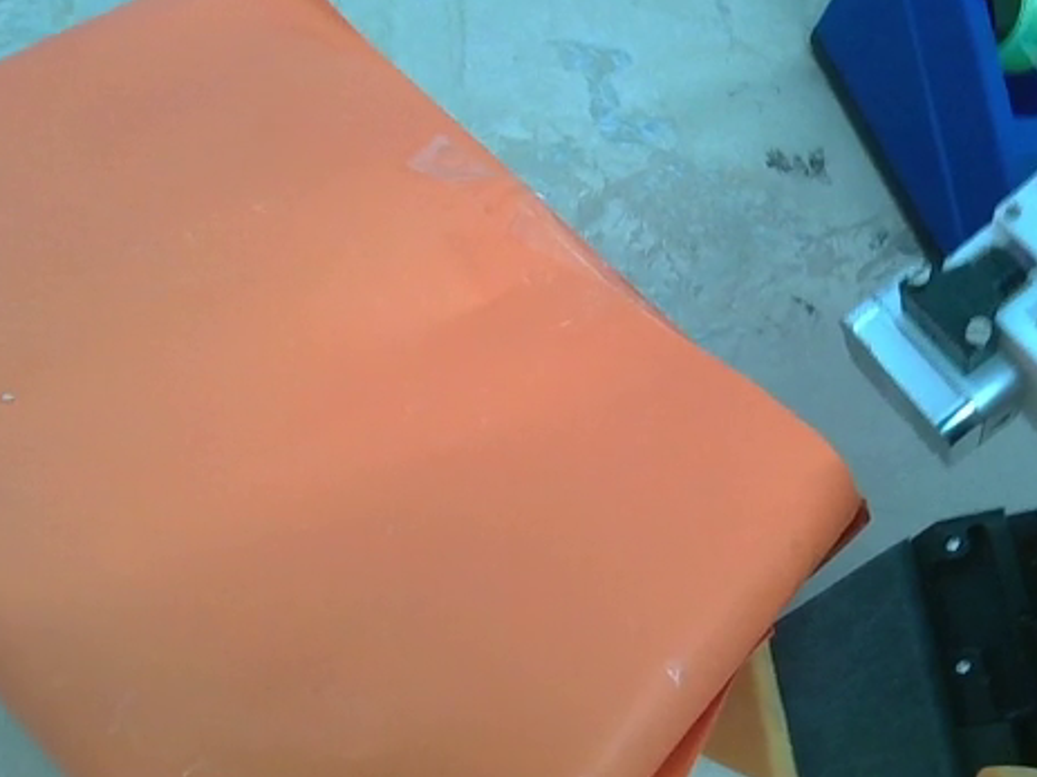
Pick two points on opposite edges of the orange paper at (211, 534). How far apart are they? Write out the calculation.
True span: about 14.5 cm
Endpoints: (24, 722), (541, 204)
Span in pixels = sqrt((541 - 24)^2 + (722 - 204)^2) = 732 px
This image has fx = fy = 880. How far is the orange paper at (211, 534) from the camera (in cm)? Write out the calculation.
Distance from the camera = focal length * true span / span in pixels = 880 * 14.5 / 732 = 17.4 cm
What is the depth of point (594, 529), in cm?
17.0
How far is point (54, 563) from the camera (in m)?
0.147
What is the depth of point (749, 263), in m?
0.326
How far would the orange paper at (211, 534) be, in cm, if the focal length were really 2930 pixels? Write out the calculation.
Distance from the camera = focal length * true span / span in pixels = 2930 * 14.5 / 732 = 58.0 cm
